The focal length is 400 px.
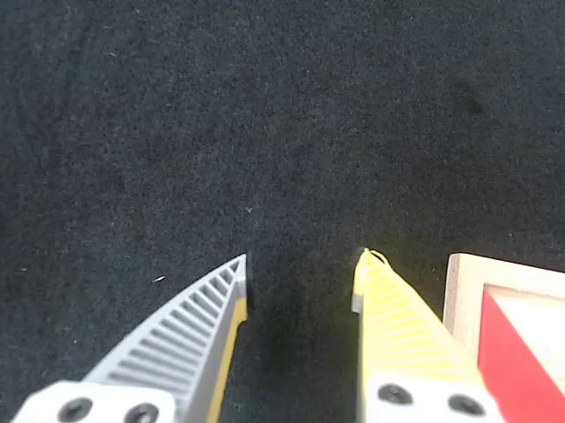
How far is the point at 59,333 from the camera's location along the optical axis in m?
0.14

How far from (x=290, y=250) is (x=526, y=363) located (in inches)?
3.79

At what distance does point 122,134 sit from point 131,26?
0.158 ft

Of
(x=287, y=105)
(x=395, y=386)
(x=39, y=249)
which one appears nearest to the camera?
(x=395, y=386)

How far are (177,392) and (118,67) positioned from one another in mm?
135

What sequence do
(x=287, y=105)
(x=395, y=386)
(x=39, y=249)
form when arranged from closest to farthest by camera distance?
(x=395, y=386) < (x=39, y=249) < (x=287, y=105)

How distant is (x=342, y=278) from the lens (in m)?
0.15

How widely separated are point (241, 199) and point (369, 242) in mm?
53

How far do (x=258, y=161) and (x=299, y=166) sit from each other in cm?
1.7

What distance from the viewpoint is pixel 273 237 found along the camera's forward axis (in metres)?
0.15

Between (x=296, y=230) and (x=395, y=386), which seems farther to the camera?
(x=296, y=230)

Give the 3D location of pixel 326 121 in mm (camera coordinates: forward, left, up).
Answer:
(168, -22, 36)

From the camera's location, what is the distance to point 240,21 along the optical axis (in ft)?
0.57

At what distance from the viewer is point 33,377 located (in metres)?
0.14

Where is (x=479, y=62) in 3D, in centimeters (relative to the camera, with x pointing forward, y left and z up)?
(18.2, -9.3, 6.5)

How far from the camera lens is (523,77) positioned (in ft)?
0.60

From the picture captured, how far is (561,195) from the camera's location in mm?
171

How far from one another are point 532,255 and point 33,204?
196 millimetres

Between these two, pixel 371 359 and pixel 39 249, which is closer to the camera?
pixel 371 359

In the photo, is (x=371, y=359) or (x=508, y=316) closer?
(x=371, y=359)

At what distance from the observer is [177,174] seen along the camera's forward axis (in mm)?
157

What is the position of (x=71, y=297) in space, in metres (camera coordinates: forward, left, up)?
(0.143, 0.071, -0.032)

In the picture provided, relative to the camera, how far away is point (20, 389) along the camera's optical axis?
0.14m
